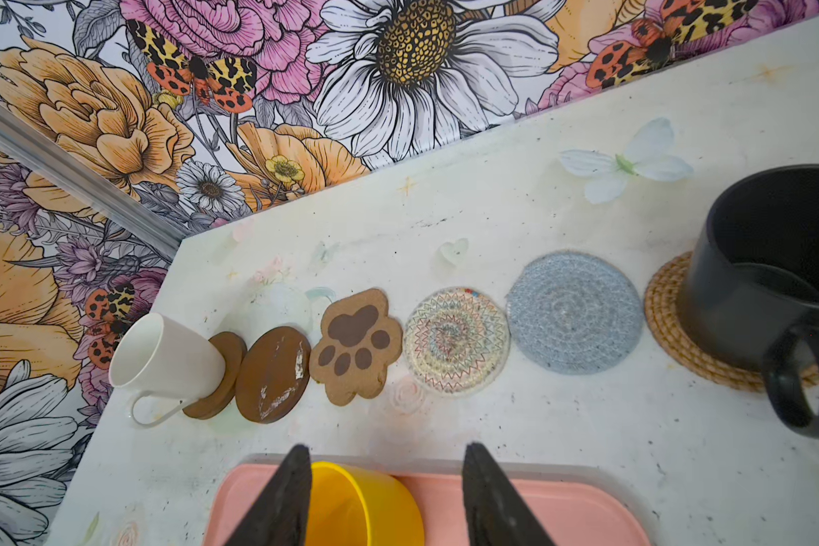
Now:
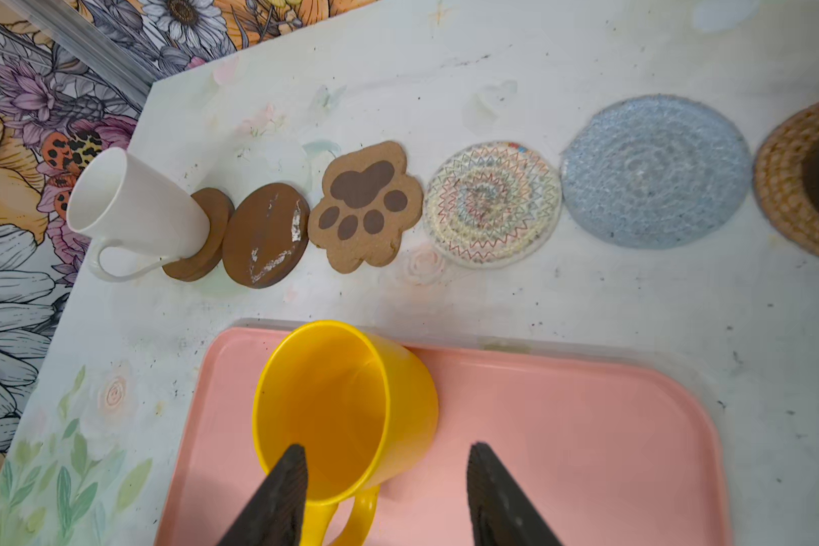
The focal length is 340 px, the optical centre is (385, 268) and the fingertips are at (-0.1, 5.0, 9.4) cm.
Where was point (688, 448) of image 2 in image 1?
out of view
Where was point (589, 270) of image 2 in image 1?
[537, 395]
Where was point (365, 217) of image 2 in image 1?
[356, 354]
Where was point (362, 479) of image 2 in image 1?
out of view
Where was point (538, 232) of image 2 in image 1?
[493, 364]
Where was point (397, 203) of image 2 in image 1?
[382, 342]
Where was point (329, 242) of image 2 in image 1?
[327, 378]
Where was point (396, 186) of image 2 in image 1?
[380, 327]
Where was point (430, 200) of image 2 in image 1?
[407, 338]
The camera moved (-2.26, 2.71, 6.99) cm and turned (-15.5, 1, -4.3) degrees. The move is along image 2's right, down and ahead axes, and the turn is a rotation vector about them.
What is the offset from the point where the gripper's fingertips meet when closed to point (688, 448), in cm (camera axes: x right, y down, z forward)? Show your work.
Match in image 1: out of view, so can't triangulate
Depth by eye ≈ 18.2 cm
Right of the camera ≈ 16.3 cm
Down from the camera ≈ 9.0 cm
From the fingertips = (right, down, depth) − fingertips = (16.3, 9.0, 18.2) − (-0.1, 5.0, 9.4) = (16.4, 4.0, 8.8) cm
Between the fingers? no
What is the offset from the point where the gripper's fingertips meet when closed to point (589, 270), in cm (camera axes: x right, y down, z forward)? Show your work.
Match in image 1: (537, 395)
Lens distortion: small
Without the rotation = (537, 395) rotated by (15.5, -1, 4.3) degrees = (515, 307)
Parallax in x = 515 − 589 = -74 px
Pixels from centre = 515 − 385 = 130 px
Depth = (focal length × move right − pixels from centre × move ahead) ÷ parallax = (340 × (-2.26) − 130 × 6.99) ÷ (-74) = (-768.4 − 908.7) ÷ (-74) = -1677.1 ÷ (-74) = 22.7 cm
Right of the camera = (x − centre x) × depth ÷ focal length = (589 − 385) × 22.7 ÷ 340 = 13.6 cm
Down from the camera = (y − centre y) × depth ÷ focal length = (270 − 268) × 22.7 ÷ 340 = 0.1 cm
From the fingertips = (right, down, depth) − fingertips = (13.6, 0.1, 22.7) − (-0.1, 5.0, 9.4) = (13.7, -4.9, 13.3) cm
Between the fingers? no
